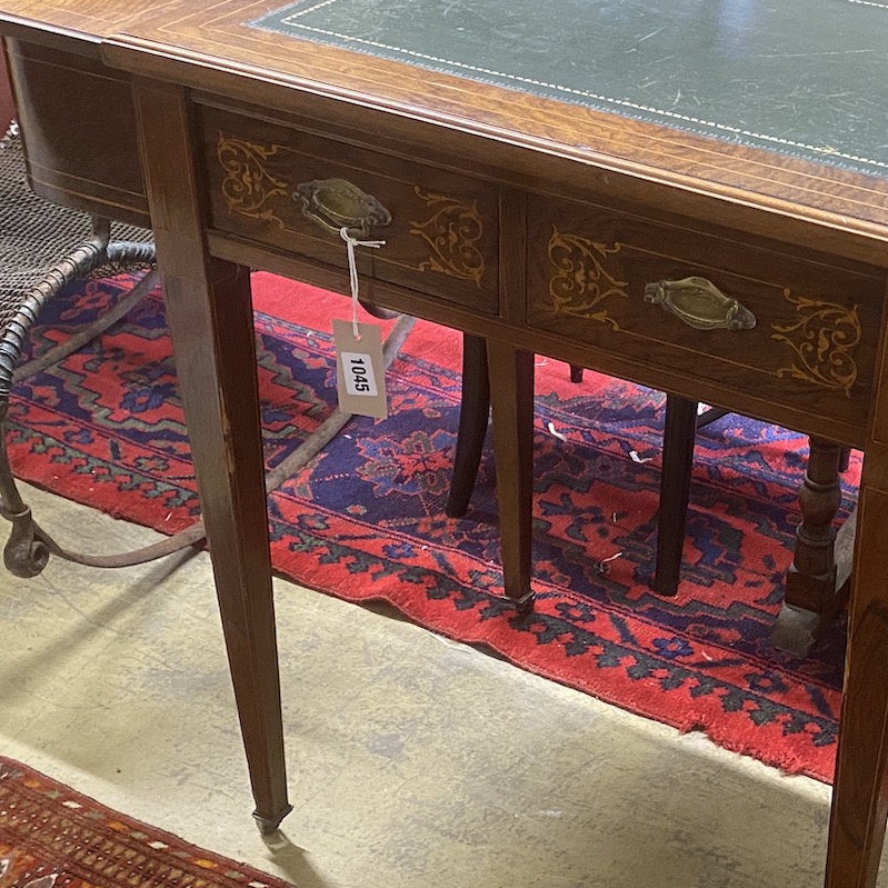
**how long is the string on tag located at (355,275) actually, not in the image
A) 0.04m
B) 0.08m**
B

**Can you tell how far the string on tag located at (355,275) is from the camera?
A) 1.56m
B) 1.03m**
A

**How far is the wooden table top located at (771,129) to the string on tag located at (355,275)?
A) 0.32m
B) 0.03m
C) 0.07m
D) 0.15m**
A

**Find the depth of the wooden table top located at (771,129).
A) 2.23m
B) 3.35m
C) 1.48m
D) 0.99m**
C

